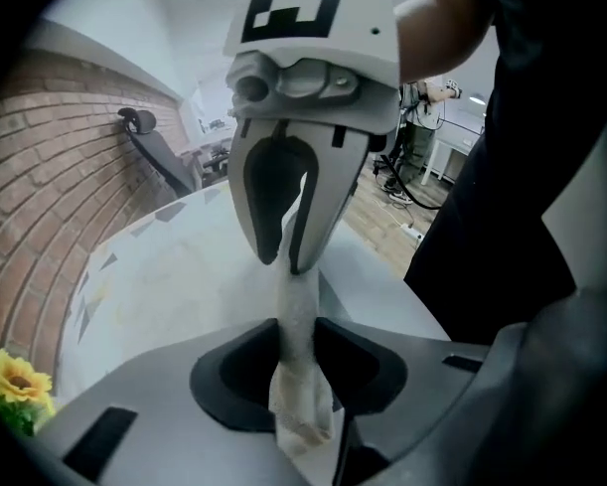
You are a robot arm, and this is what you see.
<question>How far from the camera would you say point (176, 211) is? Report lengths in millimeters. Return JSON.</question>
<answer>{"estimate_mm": 255}</answer>
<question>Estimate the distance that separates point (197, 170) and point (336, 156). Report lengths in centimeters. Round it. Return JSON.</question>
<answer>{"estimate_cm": 131}</answer>
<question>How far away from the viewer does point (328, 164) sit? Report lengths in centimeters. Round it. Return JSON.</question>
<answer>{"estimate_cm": 7}</answer>
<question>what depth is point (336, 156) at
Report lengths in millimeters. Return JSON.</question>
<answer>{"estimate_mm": 71}</answer>
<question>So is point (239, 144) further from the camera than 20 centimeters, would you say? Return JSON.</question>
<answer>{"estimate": false}</answer>
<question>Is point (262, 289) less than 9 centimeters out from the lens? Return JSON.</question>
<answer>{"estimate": false}</answer>
